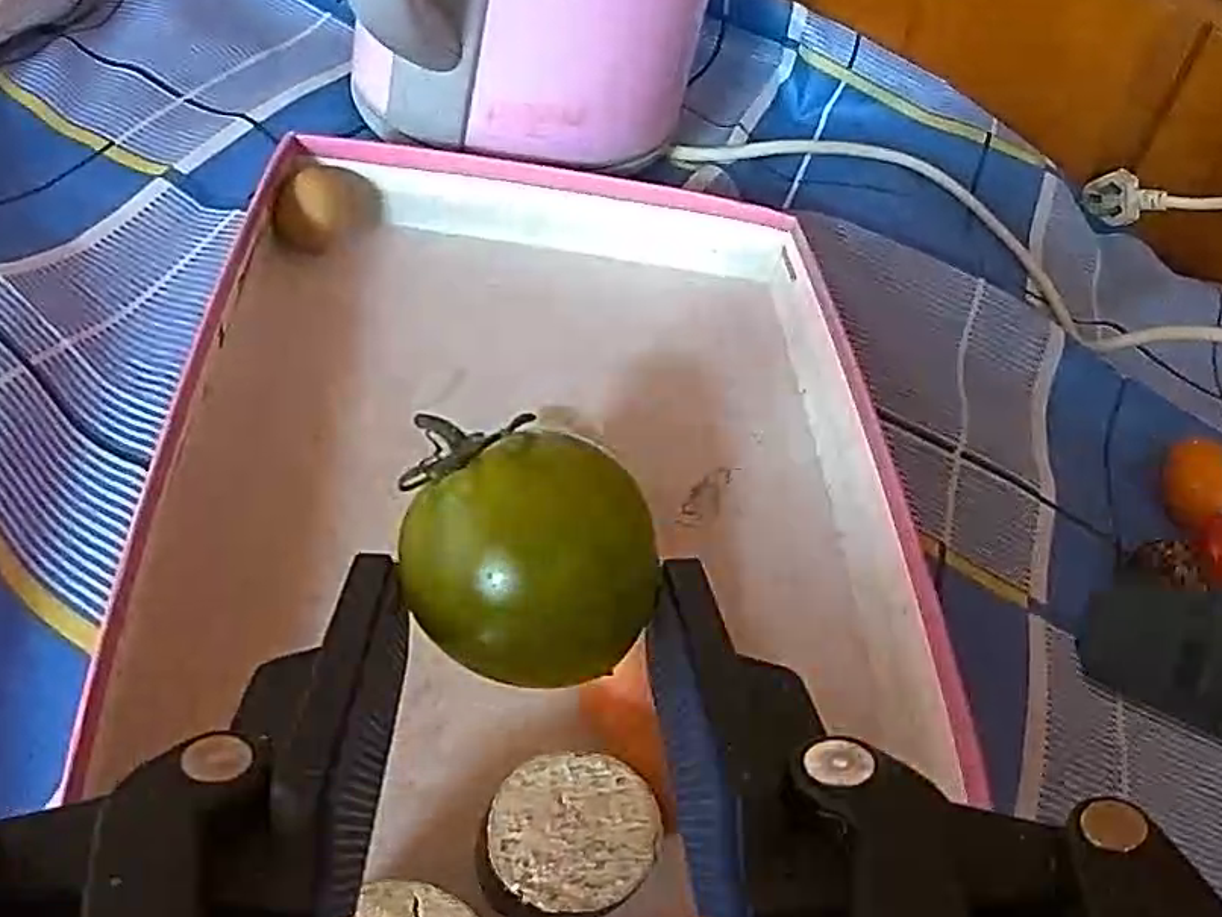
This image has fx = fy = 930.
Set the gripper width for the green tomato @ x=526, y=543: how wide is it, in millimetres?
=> 32mm
